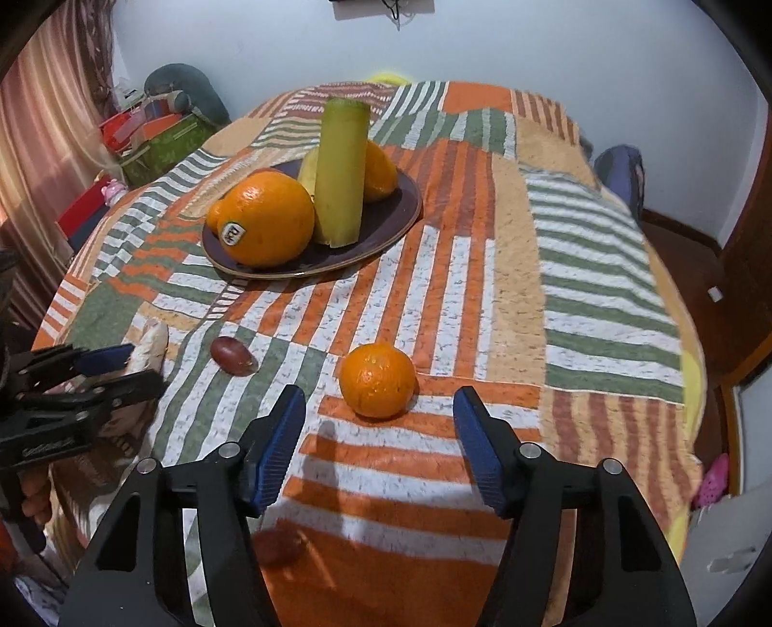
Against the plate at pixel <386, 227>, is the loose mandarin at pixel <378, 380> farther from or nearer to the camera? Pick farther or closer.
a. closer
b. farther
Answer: a
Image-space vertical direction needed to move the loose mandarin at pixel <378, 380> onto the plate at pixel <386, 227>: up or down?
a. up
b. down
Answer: a
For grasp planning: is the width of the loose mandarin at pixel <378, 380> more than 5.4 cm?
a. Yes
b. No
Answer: b
